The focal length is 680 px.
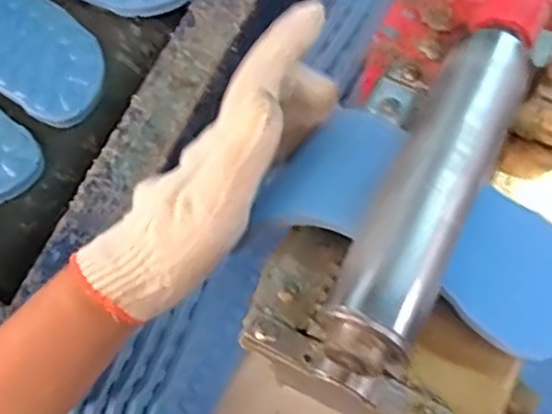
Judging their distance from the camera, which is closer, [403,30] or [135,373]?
[403,30]

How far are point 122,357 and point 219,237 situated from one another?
19.4cm

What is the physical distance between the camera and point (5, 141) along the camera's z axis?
0.463 meters

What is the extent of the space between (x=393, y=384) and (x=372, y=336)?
48mm

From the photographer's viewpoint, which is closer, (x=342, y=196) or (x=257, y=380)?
(x=342, y=196)

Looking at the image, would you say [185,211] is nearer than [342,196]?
Yes

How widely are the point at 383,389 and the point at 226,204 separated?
106mm

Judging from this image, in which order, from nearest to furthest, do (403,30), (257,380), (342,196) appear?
1. (342,196)
2. (403,30)
3. (257,380)

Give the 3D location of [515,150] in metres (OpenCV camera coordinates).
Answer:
(0.123, -0.029, 0.359)

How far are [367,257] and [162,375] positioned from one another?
0.233 meters

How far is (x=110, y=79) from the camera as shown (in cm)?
49.9

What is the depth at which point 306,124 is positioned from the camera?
1.238 feet

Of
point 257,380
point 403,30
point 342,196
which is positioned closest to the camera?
point 342,196

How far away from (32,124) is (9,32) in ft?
0.271

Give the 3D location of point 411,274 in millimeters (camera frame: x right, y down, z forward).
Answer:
(54, 27, 276)

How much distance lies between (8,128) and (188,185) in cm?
22.5

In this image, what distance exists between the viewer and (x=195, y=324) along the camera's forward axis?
0.468 m

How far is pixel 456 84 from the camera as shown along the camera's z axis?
316mm

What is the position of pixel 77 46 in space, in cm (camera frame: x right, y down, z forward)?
(-14.7, -11.8, 50.0)

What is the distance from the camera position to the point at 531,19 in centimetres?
33.3

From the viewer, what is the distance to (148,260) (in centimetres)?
30.9

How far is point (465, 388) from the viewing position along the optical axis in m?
0.310

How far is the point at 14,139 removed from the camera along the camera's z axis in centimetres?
46.4
